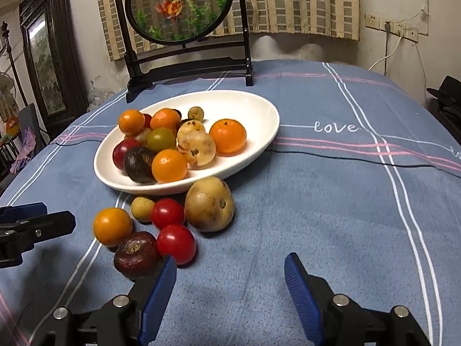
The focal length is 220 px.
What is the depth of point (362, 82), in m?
0.410
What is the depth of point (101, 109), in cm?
49.5
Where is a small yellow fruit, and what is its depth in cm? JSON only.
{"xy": [141, 206], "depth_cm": 19.4}
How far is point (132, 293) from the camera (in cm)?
8.0
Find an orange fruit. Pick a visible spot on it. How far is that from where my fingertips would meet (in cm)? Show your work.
Where the fingertips would meet: pixel (233, 262), depth ≈ 12.9 cm
Orange fruit: pixel (227, 132), depth ≈ 23.8 cm
Forward = object depth - fingertip depth = 23.8 - 12.9 = 10.9 cm
Right of the fingertips ≈ -0.6 cm
Down from the fingertips ≈ -11.4 cm
Distance = √(forward² + right² + down²) = √(10.9² + (-0.6)² + (-11.4)²) = 15.8 cm
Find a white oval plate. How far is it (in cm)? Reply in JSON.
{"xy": [259, 116], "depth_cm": 29.3}
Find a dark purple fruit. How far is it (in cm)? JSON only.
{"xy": [138, 256], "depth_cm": 15.4}
